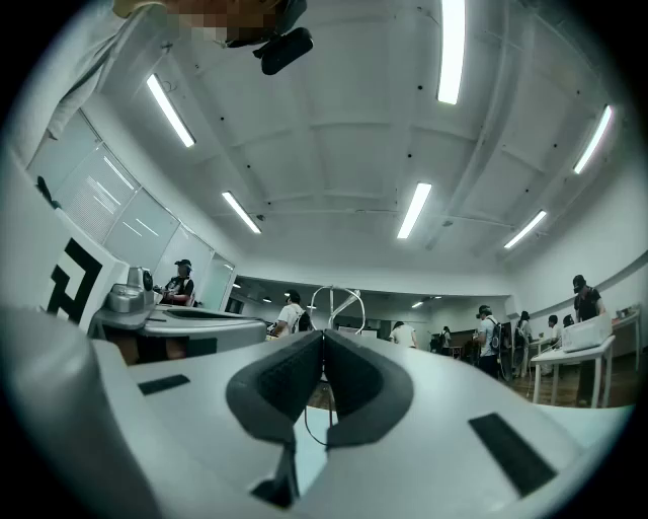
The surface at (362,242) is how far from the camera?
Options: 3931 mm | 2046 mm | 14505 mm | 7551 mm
3931 mm
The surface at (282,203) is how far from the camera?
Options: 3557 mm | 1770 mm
3557 mm
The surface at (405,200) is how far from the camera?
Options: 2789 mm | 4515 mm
2789 mm
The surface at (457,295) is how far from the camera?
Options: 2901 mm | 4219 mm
2901 mm
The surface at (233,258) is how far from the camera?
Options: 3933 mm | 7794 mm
3933 mm
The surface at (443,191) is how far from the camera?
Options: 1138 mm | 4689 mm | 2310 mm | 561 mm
2310 mm
